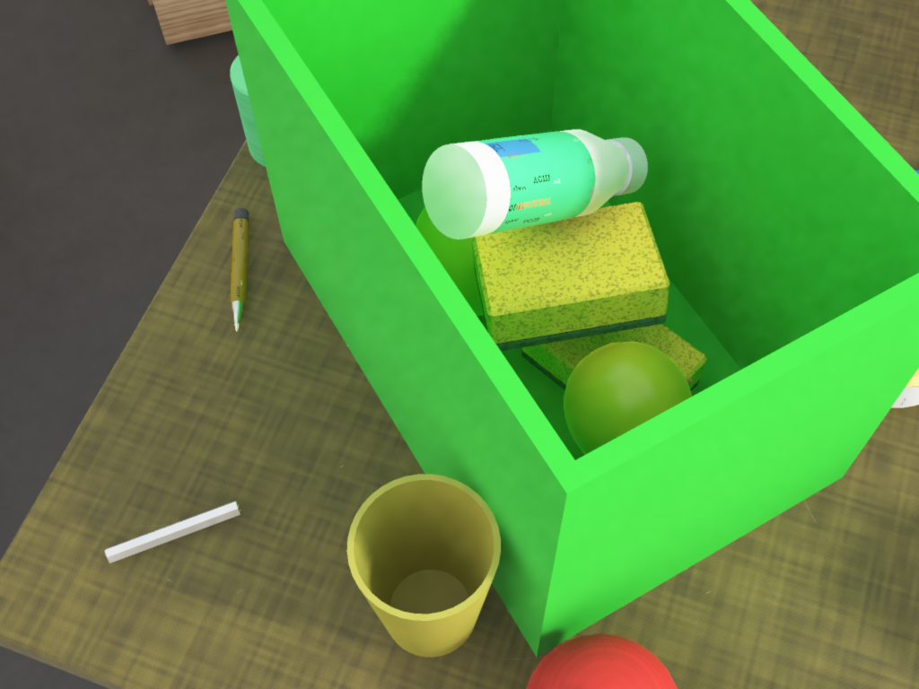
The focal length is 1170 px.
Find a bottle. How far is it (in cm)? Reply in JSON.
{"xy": [527, 180], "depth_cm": 54.9}
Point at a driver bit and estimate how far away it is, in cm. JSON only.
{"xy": [172, 532], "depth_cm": 63.1}
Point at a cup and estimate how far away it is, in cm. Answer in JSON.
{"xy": [424, 560], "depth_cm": 61.3}
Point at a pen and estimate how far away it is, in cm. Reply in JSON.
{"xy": [239, 264], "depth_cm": 71.4}
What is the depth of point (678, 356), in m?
0.651
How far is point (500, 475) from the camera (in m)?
0.492
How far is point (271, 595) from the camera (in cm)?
62.1
